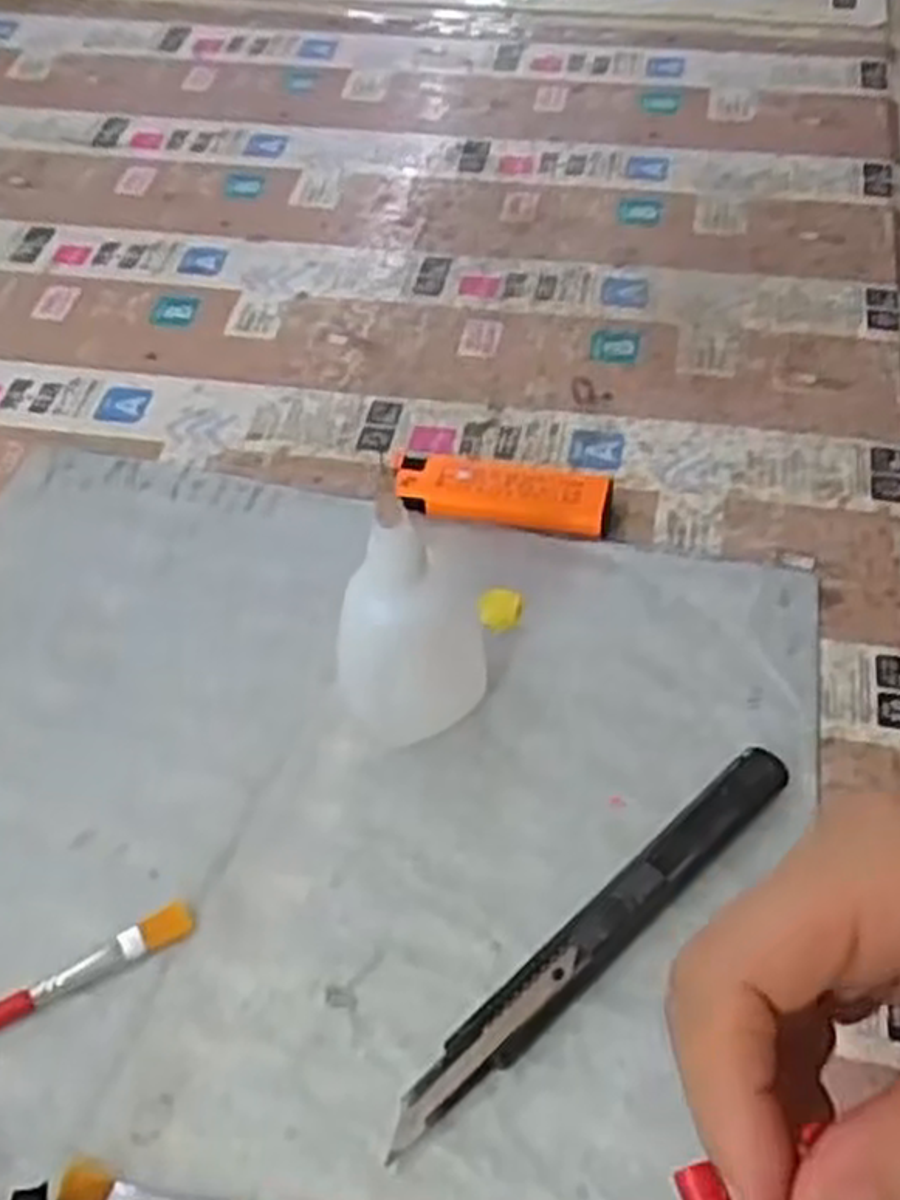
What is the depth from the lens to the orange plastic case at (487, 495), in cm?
43.3
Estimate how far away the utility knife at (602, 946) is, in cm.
32.3
